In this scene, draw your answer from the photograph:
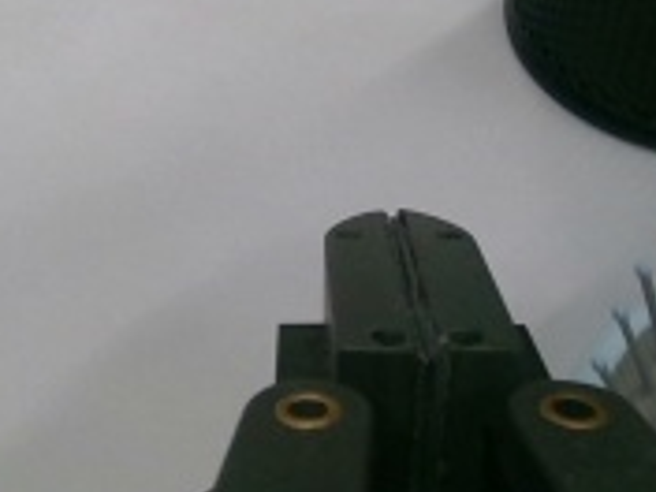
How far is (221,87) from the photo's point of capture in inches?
6.91

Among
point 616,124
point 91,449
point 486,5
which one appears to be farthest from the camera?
point 486,5

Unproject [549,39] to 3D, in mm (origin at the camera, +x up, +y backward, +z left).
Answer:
(42, -162, -44)

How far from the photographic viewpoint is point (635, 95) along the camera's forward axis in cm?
15.3

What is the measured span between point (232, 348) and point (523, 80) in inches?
3.32

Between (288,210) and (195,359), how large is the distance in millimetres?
35

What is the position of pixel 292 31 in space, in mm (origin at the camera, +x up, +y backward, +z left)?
(49, -184, 8)

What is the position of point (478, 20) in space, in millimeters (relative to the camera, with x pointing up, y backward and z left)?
(51, -182, -34)

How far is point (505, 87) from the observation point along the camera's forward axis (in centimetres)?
17.0

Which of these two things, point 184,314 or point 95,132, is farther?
point 95,132

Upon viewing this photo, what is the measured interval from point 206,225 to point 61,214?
0.030 metres

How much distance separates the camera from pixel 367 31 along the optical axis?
0.183 metres

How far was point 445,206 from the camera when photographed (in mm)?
154

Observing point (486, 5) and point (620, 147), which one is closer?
point (620, 147)

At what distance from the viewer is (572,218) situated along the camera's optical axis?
15.1 centimetres

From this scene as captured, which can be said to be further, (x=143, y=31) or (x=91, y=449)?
(x=143, y=31)

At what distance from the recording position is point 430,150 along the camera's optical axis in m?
0.162

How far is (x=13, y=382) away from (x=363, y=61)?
0.320 ft

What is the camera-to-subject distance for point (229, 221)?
0.509 feet

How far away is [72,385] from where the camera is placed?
0.452 ft

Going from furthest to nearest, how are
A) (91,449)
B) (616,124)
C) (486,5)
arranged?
(486,5)
(616,124)
(91,449)

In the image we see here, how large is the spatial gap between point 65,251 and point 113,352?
0.025 metres

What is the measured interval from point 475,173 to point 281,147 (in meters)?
0.039
